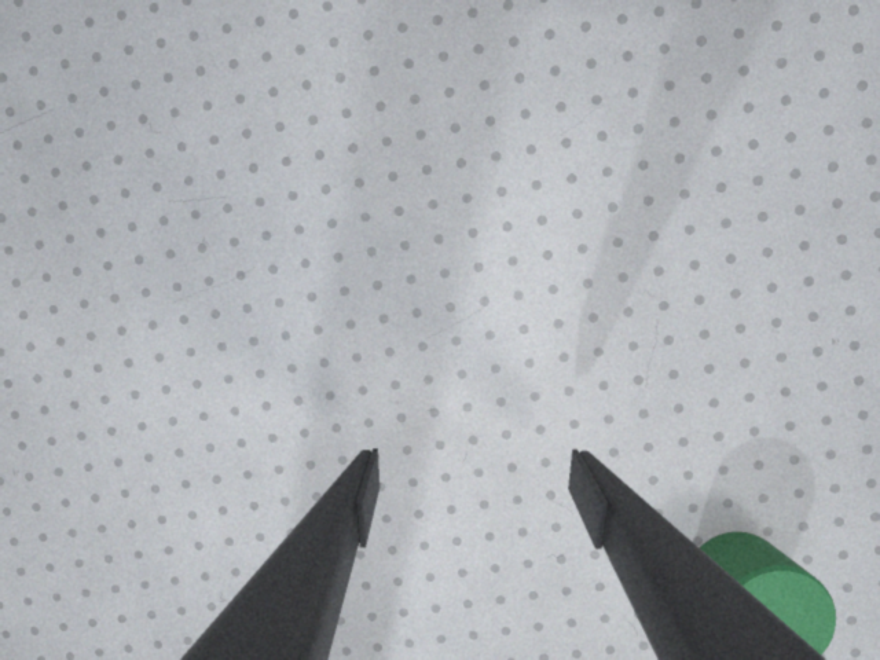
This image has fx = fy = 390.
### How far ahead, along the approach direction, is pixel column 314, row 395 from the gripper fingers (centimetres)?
~2.8 cm

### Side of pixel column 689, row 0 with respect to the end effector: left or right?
Right

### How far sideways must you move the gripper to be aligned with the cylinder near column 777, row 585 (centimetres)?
Right: 9.8 cm

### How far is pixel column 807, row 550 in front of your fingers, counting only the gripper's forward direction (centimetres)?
~0.9 cm

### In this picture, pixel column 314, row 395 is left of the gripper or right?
Left

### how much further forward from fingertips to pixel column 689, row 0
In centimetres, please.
~5.5 cm

